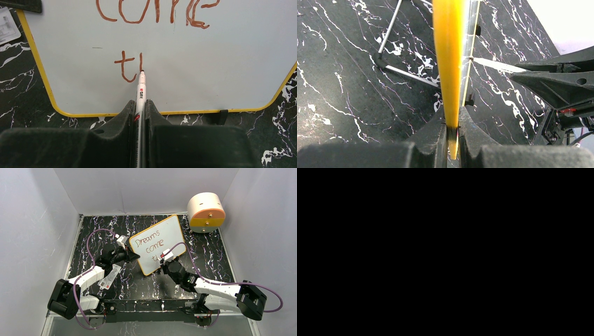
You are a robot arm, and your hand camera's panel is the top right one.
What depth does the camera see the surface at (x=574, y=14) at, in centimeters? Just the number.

58.2

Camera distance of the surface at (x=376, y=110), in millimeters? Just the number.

251

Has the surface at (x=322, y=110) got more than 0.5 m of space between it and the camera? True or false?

False.

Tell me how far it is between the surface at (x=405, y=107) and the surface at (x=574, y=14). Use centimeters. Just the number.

61.5

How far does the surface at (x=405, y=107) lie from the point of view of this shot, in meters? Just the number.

0.274

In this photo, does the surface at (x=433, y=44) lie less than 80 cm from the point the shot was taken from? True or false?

True.

